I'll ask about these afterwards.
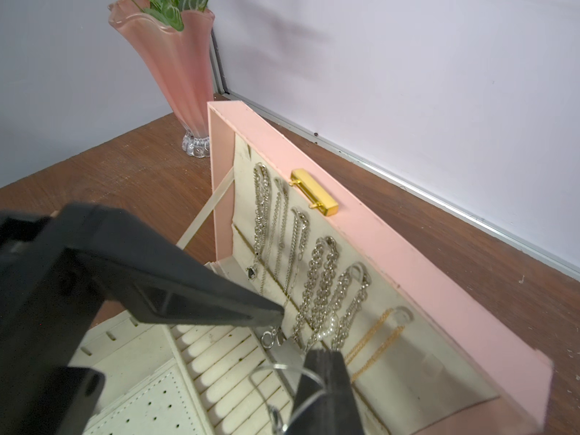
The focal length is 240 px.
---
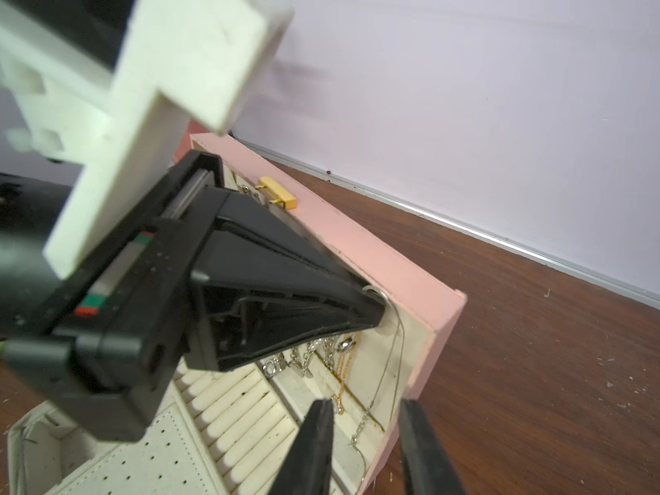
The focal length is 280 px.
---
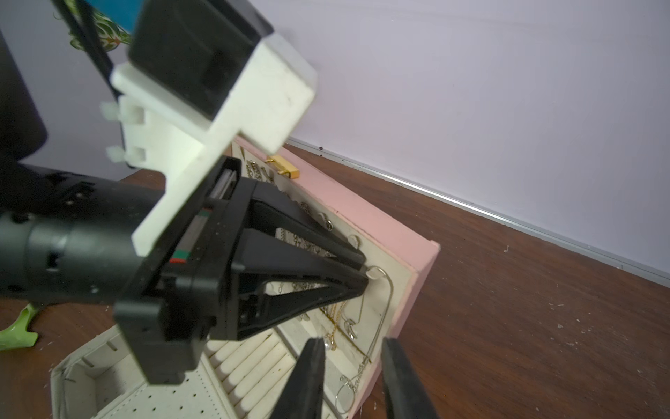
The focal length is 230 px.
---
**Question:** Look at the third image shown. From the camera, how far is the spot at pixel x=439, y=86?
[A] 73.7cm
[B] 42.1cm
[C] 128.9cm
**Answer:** [B] 42.1cm

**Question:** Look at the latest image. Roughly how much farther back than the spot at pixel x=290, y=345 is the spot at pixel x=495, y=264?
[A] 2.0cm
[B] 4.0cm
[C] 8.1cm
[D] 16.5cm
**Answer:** [D] 16.5cm

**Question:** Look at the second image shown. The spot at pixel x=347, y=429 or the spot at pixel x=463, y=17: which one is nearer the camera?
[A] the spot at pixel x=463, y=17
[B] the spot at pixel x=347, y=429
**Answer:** [B] the spot at pixel x=347, y=429

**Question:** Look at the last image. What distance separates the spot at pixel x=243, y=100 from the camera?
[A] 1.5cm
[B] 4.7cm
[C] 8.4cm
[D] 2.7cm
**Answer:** [C] 8.4cm

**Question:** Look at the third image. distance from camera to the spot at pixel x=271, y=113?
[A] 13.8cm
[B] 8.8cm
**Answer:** [B] 8.8cm

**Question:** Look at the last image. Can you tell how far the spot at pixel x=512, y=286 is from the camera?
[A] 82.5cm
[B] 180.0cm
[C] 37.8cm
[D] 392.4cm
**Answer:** [C] 37.8cm

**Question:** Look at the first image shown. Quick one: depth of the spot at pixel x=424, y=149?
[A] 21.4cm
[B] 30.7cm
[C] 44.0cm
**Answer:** [C] 44.0cm

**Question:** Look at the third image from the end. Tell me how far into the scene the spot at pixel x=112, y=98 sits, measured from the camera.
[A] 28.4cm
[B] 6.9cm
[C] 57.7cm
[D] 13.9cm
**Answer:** [C] 57.7cm

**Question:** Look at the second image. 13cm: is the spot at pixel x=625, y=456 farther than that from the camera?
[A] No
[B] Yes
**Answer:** [B] Yes

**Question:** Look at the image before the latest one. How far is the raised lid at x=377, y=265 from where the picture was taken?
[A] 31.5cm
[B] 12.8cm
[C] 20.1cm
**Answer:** [B] 12.8cm

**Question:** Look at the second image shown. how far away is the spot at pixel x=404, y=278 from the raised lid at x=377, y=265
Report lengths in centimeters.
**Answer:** 1.3cm.

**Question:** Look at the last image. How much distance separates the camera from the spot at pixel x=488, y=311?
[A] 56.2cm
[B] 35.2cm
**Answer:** [B] 35.2cm

